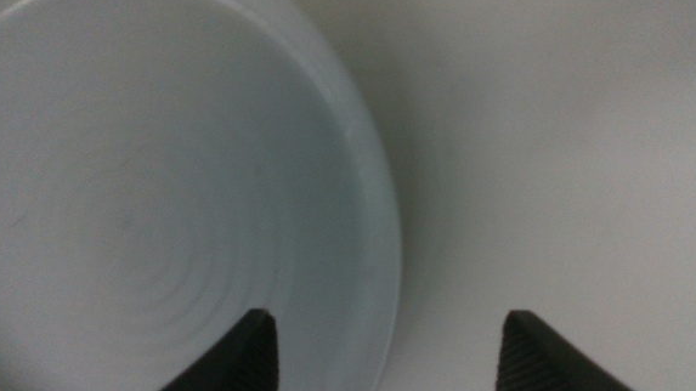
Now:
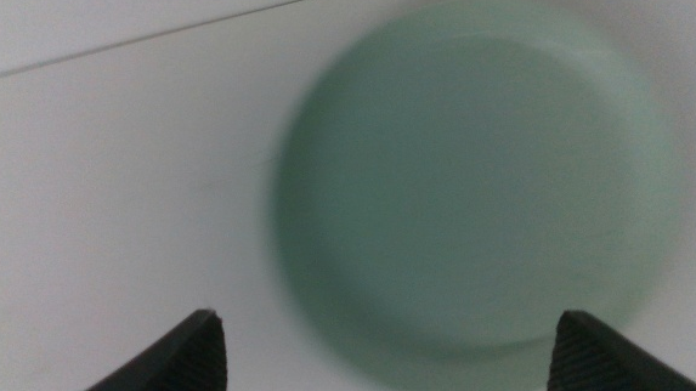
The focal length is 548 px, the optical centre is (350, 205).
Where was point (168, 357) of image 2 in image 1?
on the gripper
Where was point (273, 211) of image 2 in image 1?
out of view
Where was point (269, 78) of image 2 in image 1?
out of view
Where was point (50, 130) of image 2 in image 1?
out of view
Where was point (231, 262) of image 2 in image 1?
out of view
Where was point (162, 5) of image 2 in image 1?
out of view
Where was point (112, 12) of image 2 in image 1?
out of view
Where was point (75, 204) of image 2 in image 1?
out of view
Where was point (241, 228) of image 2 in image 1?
out of view
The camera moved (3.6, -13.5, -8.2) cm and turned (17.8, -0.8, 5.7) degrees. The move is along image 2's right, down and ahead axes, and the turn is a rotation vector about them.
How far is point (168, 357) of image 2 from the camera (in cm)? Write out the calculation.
Same point in image 1: it moves with the camera, so can't triangulate
Depth ≈ 9.2 cm
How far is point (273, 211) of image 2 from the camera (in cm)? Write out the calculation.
Same point in image 1: out of view, so can't triangulate
Depth ≈ 27.6 cm
